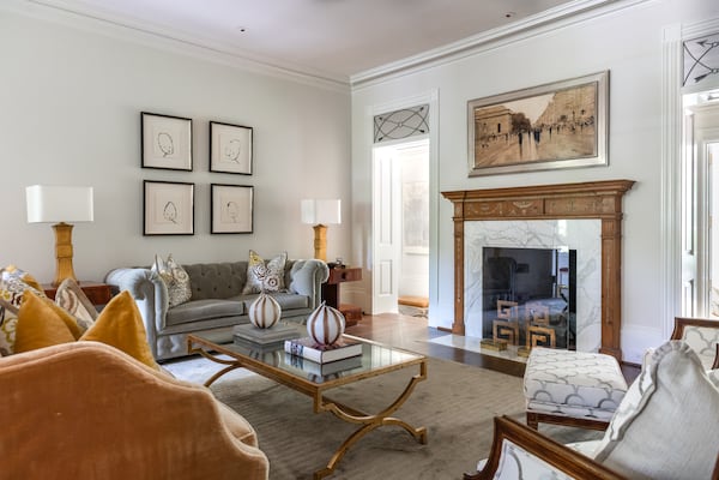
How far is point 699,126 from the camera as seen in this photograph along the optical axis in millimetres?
4000

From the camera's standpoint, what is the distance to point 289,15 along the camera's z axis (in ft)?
14.4

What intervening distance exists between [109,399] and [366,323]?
15.8 ft

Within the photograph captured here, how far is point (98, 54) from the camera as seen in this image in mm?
4414

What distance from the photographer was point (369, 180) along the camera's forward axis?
6.22 meters

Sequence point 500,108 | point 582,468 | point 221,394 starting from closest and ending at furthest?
1. point 582,468
2. point 221,394
3. point 500,108

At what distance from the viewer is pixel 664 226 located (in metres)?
3.82

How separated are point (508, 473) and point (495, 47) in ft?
14.9

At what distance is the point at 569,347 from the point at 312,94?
4.00 metres

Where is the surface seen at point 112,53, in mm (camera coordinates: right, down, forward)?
(-2251, -1695, 4488)

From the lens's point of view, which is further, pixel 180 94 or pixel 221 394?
pixel 180 94

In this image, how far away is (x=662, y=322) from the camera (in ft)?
12.6

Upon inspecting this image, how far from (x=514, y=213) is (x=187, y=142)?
3.27 m

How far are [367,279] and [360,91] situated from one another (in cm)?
239

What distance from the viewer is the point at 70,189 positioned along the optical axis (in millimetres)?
3723

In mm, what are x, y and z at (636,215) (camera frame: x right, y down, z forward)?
(2224, -197, 3955)

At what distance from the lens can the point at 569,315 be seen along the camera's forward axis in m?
4.30

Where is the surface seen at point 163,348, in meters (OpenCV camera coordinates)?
(-1.53, 0.85, 3.86)

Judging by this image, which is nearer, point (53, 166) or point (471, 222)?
point (53, 166)

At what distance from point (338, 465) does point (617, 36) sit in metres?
3.95

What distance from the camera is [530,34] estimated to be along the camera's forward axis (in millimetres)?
4613

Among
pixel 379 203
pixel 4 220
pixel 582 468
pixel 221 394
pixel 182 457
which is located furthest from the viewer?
pixel 379 203

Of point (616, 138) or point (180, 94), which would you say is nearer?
point (616, 138)
